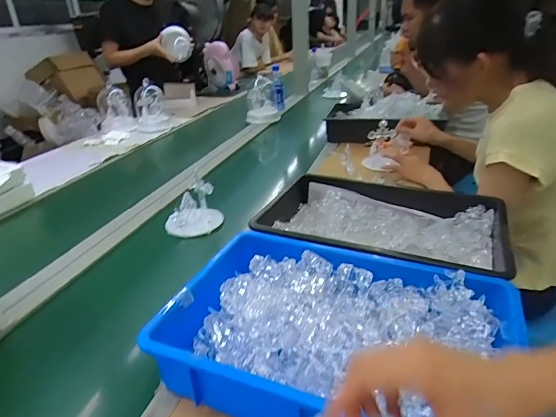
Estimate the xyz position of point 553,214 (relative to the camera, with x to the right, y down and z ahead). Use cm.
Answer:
(53.9, 1.2, 76.4)

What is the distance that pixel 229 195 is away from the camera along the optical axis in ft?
6.411

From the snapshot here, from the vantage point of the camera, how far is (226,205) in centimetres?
195.6

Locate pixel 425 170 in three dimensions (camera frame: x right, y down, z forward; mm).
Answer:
(385, -99, 1017)

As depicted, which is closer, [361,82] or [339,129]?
[339,129]

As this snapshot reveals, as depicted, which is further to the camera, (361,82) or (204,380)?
(361,82)

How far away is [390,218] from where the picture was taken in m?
0.807

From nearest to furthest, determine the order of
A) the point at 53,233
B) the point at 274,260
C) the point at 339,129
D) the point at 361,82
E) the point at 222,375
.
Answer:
the point at 222,375, the point at 274,260, the point at 53,233, the point at 339,129, the point at 361,82

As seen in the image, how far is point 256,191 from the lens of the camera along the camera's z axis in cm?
210.5

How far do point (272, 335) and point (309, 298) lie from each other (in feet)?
0.237

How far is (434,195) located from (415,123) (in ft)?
1.321

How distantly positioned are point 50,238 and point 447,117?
130.0 cm

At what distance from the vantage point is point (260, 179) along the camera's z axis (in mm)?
2026

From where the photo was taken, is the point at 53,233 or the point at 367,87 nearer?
the point at 53,233

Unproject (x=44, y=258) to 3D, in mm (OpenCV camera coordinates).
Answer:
(-667, 143, 1118)

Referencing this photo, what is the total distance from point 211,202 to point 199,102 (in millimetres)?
766

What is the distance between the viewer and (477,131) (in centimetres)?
157.6

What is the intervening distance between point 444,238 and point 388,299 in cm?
28.8

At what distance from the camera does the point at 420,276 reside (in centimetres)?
54.7

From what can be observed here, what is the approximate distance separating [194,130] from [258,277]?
151.0cm

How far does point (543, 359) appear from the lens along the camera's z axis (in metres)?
0.288

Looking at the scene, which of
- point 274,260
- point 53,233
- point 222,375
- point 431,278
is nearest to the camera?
point 222,375

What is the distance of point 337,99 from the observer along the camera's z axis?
238.3 cm
